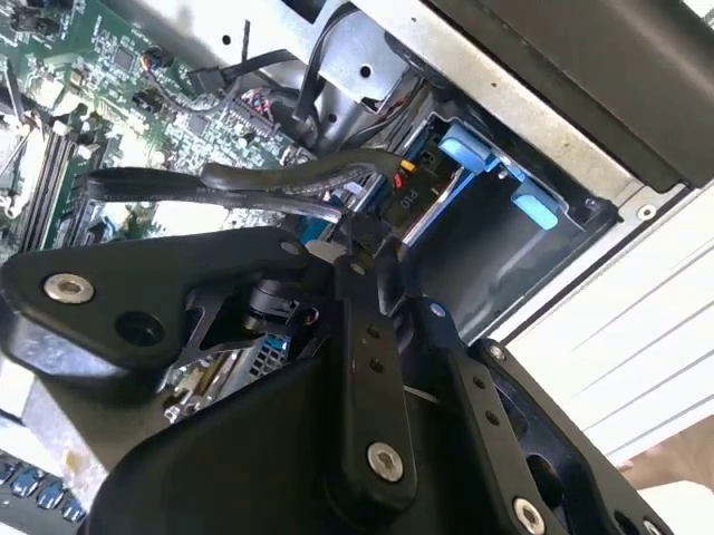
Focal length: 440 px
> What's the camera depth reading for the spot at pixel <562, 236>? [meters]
Roughly 0.163 m
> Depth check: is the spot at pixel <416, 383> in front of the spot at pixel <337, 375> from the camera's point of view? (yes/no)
No
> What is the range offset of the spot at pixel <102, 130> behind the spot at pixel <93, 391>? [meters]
Roughly 0.241 m
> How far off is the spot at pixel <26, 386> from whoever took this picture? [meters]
Roughly 0.064 m
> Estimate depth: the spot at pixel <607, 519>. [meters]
Roughly 0.075 m
